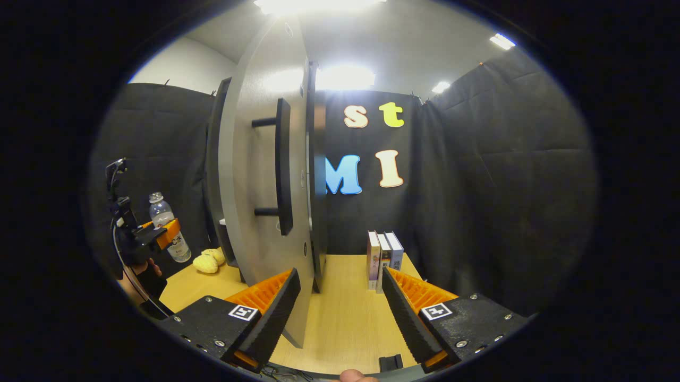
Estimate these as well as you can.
- Estimate the distance between the camera and pixel x=425, y=160. In millimeters, please. Roughly is fine.
- Estimated at 1036 mm.
- Please estimate how far pixel x=457, y=117 lies from pixel x=269, y=267. In millimeters, please. Roughly is fine.
- They're about 1193 mm apart.
- From this vantage point, how far off is pixel x=307, y=95 in millimeters? Roughly is fine.
- 407 mm from the camera.
- I'm wondering how far pixel x=245, y=257 is from pixel x=425, y=160. In millimeters, please. Roughly is fine.
- That's roughly 1173 mm.
- which of pixel x=405, y=263 and pixel x=245, y=257 does the camera see from farther away
- It would be pixel x=405, y=263.
- Which is at less depth: pixel x=269, y=267 or pixel x=435, y=172?
- Going with pixel x=269, y=267.
- What's the length of the vector from pixel x=405, y=263 to pixel x=435, y=172 in millimeters? Roughly is fine.
- The distance is about 665 mm.
